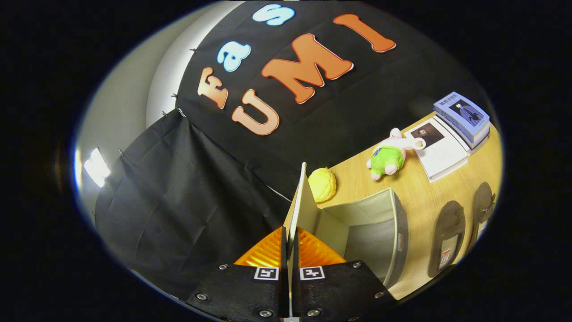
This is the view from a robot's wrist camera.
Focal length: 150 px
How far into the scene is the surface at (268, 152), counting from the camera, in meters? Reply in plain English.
Along the camera's viewing axis, the surface at (268, 152) is 1.011 m out.
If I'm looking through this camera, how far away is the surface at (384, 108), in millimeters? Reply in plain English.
The distance from the camera to the surface at (384, 108) is 540 mm.
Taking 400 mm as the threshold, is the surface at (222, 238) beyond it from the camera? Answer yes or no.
yes
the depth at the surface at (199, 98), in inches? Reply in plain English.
Looking through the camera, the surface at (199, 98) is about 32.8 in away.
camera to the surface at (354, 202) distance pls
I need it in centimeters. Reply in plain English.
In camera coordinates, the surface at (354, 202) has a depth of 29.8 cm.
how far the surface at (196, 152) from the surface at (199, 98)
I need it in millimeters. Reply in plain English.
distance from the surface at (196, 152) to the surface at (199, 98) is roughly 481 mm
